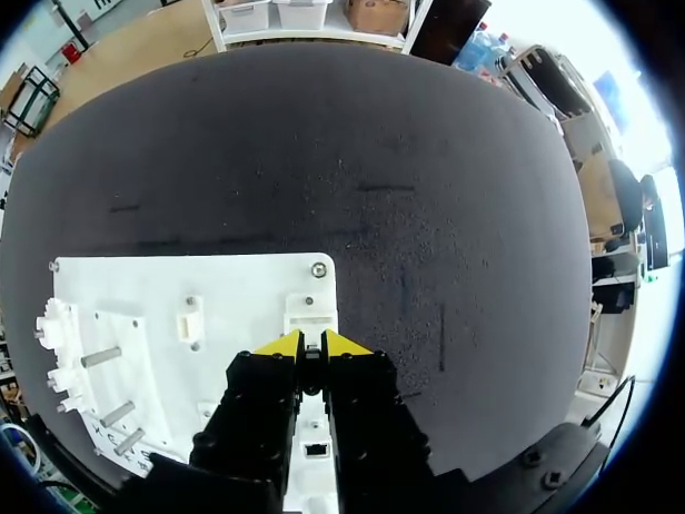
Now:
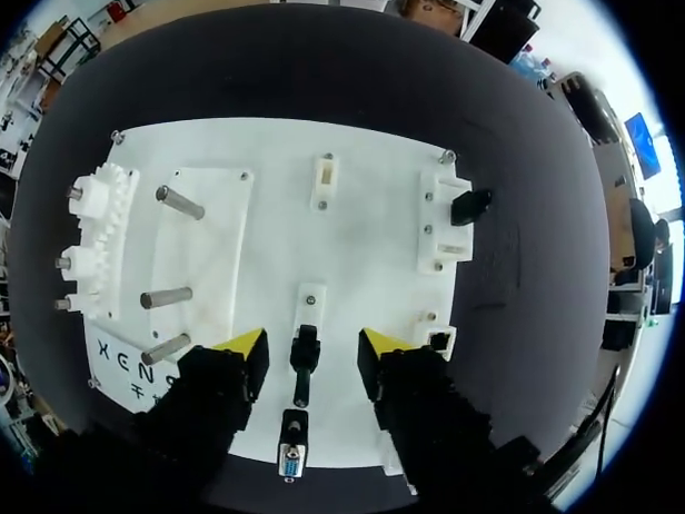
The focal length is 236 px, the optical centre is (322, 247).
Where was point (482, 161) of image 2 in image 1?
[385, 242]
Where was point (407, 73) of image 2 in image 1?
[285, 142]
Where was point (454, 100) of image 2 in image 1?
[349, 160]
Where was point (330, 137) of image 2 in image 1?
[195, 272]
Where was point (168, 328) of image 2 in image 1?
[130, 424]
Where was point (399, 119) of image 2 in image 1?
[268, 221]
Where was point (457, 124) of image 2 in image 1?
[350, 198]
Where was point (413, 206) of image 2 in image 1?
[279, 335]
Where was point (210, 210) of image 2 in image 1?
[125, 348]
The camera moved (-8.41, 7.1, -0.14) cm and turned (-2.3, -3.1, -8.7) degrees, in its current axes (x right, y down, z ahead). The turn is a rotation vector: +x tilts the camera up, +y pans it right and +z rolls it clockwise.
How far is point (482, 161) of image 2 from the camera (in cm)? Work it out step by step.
Match in image 1: (385, 242)
Lens distortion: too large to triangulate
Depth by eye ≈ 15.8 cm
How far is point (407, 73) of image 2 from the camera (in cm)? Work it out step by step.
Match in image 1: (285, 142)
Lens distortion: too large to triangulate
Depth by eye ≈ 16.2 cm
